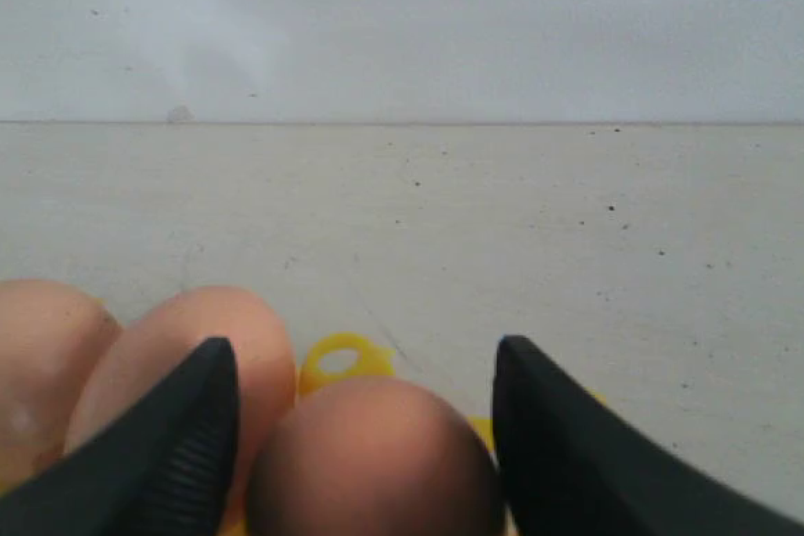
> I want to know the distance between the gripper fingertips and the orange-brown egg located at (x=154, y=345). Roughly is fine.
0.04 m
